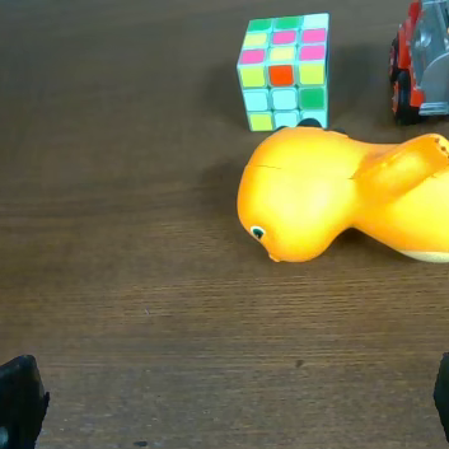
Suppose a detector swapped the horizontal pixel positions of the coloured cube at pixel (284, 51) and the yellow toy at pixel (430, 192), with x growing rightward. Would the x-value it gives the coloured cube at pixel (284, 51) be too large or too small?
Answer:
too large
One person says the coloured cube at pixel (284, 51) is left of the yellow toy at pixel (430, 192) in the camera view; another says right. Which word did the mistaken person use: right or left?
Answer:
right
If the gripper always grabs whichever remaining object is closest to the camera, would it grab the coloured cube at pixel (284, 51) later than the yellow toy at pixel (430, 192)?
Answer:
yes
